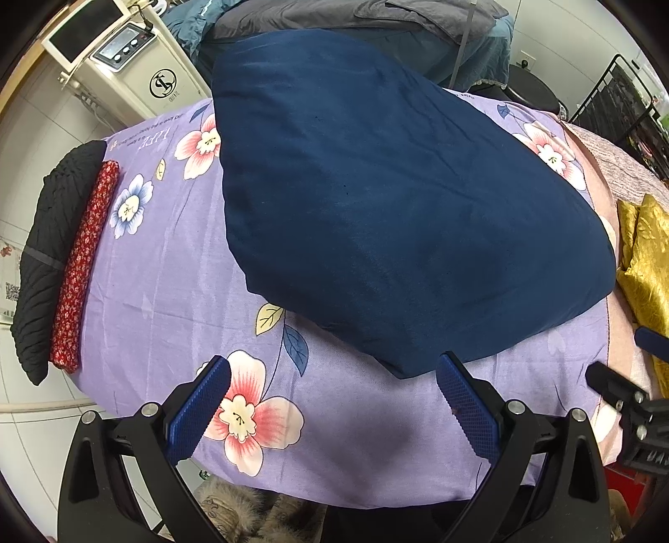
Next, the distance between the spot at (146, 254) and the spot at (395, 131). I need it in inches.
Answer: 16.6 in
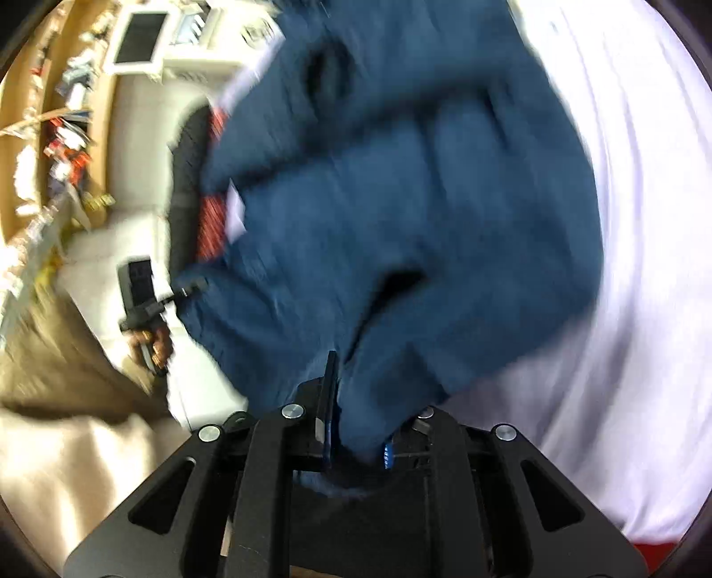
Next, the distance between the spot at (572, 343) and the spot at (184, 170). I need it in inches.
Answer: 31.3 in
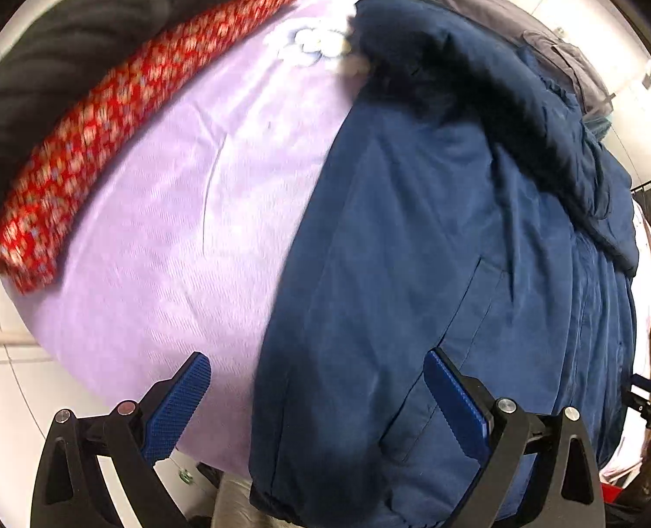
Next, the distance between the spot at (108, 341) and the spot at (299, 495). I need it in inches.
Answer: 8.2 in
